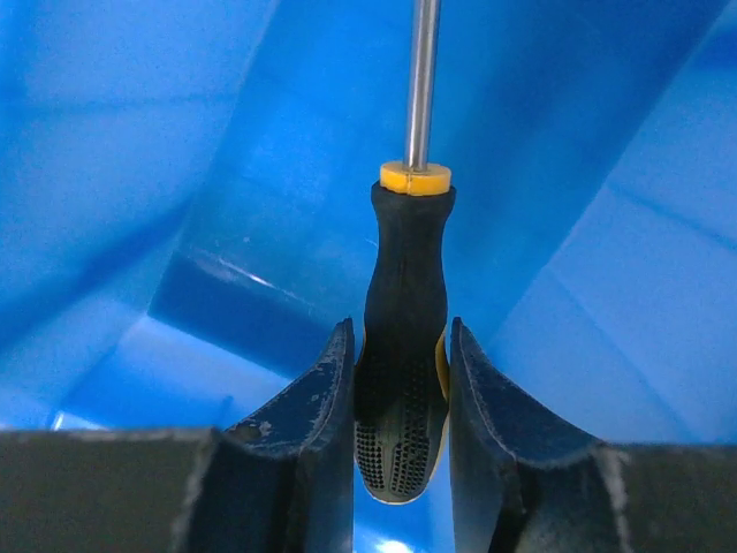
Please estimate the fingertips' distance from the screwdriver at pixel x=400, y=371. In millimetres, please. Roughly is fine. 28 millimetres
